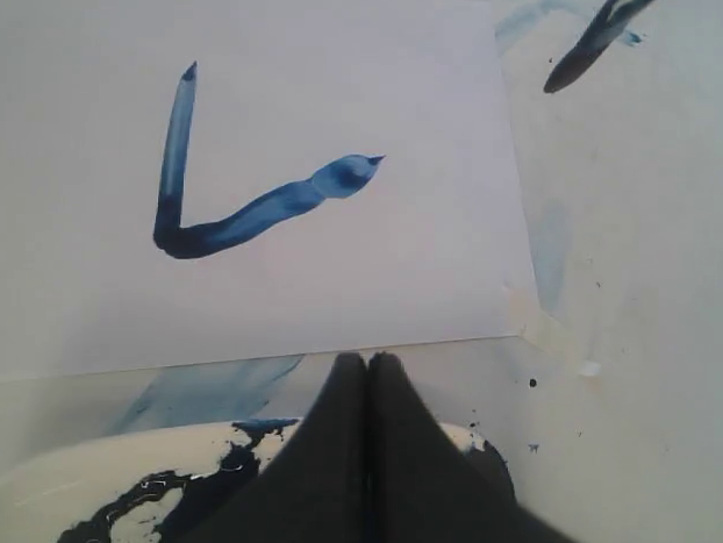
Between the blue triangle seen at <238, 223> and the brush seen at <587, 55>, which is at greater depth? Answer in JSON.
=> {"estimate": "brush"}
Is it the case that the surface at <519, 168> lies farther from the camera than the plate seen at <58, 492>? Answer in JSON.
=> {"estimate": true}
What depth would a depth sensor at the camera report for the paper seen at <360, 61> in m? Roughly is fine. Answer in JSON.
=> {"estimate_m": 0.33}
